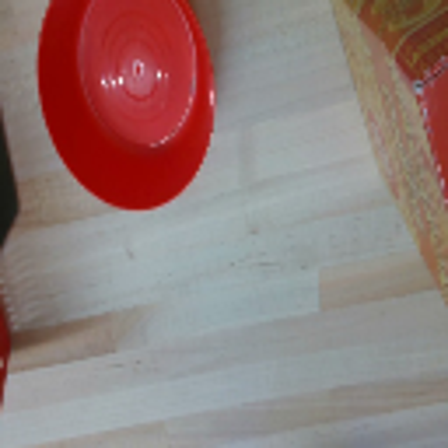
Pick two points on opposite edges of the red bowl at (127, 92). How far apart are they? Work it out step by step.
True size ≈ 12.5 cm
Edges: (43, 105), (211, 105)
Apparent size = 211 - 43 = 168 px
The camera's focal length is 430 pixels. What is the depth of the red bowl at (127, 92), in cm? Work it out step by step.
Distance = focal length × true size / apparent size = 430 × 12.5 / 168 = 32.0 cm
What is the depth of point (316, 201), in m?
0.37
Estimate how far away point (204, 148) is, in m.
0.30
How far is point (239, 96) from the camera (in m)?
0.34
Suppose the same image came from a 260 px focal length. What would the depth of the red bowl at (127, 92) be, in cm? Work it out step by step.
Distance = focal length × true size / apparent size = 260 × 12.5 / 168 = 19.3 cm
